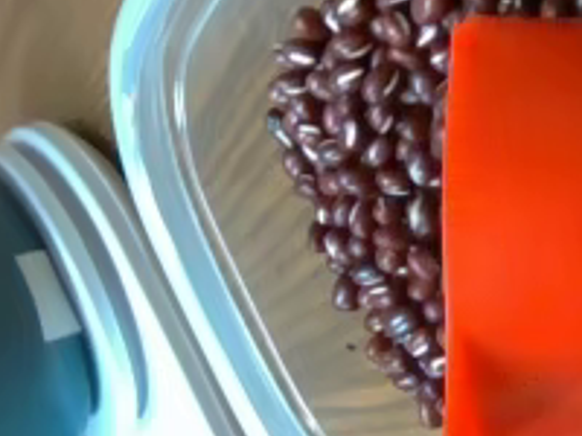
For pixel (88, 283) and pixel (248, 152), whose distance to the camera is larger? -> Pixel (88, 283).
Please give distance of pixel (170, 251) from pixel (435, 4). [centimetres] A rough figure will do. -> Around 8 centimetres.
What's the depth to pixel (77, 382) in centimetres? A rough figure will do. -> Around 40 centimetres.
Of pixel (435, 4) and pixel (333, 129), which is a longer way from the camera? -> Pixel (333, 129).
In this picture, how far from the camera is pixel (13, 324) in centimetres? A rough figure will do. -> Around 37 centimetres.
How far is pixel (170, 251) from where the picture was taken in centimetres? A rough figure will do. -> Around 20 centimetres.
